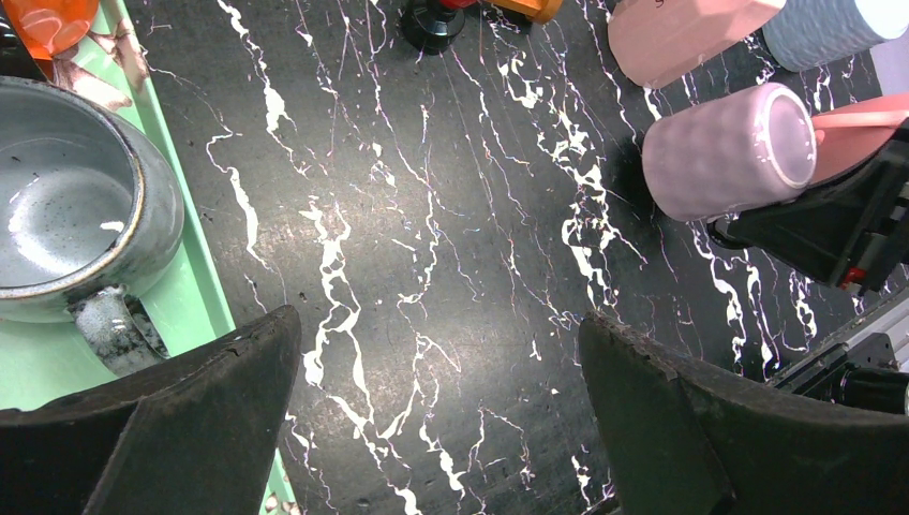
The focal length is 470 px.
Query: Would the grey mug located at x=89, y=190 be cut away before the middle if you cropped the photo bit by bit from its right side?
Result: No.
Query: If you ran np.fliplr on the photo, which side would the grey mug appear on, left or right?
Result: Right.
